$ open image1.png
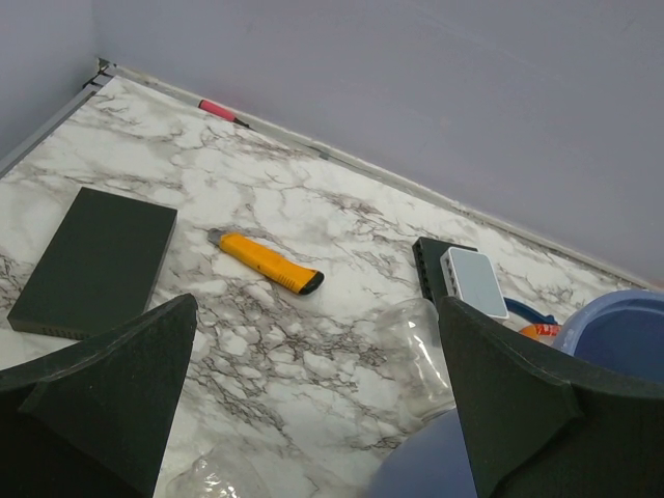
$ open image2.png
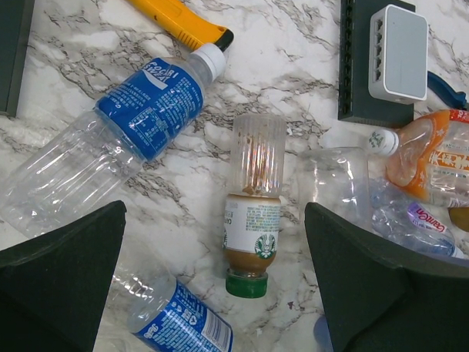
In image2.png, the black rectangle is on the right.
